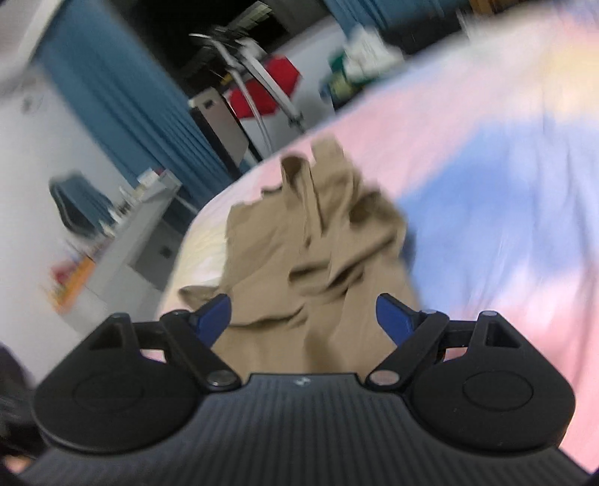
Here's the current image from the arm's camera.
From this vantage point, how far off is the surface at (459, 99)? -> Somewhere near 0.371 metres.
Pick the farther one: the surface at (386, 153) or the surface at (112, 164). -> The surface at (112, 164) is more distant.
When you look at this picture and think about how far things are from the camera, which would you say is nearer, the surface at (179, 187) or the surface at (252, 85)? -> The surface at (252, 85) is the nearer one.
